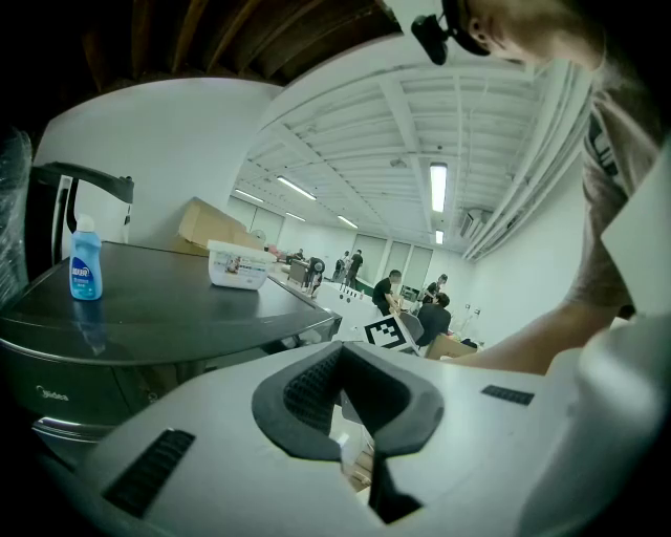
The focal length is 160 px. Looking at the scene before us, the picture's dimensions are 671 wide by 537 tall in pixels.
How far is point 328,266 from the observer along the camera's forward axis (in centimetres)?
513.2

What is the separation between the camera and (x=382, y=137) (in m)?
1.67

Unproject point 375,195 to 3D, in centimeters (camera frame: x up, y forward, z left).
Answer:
(166.0, 346.1, -85.9)

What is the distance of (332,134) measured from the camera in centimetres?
186.4

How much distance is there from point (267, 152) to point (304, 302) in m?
3.66

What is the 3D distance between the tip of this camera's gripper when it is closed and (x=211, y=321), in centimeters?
21.8

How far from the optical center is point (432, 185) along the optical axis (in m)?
1.73

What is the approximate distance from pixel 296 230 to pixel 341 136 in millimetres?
4120

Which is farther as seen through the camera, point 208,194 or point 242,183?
point 242,183

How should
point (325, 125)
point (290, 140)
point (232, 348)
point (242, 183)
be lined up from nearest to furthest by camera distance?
point (232, 348) → point (325, 125) → point (290, 140) → point (242, 183)

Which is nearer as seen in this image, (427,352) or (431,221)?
(427,352)

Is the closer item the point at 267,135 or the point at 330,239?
the point at 267,135

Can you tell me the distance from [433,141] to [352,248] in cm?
374.1

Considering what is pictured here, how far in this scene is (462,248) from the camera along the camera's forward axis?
402.7 cm

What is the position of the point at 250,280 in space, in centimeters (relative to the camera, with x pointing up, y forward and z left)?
(-3.4, 35.4, 21.6)

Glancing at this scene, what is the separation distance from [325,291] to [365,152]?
286.5cm

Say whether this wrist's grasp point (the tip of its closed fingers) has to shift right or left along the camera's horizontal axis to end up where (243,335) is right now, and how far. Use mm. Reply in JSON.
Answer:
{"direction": "left", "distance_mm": 144}

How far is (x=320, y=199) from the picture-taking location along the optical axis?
15.064ft

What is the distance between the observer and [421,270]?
4342 millimetres

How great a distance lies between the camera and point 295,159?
2.81 meters

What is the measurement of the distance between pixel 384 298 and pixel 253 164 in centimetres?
449.8

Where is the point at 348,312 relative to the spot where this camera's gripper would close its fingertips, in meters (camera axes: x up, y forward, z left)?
(-0.906, 3.145, -0.194)

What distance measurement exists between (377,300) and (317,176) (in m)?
3.06

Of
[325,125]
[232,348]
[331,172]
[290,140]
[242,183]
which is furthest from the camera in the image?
[242,183]

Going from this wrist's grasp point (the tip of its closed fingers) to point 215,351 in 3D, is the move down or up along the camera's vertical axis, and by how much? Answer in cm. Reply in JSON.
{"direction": "down", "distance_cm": 4.7}

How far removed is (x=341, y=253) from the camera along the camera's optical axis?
4.98m

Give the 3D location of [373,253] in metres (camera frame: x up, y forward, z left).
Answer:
(0.409, 4.774, -1.066)
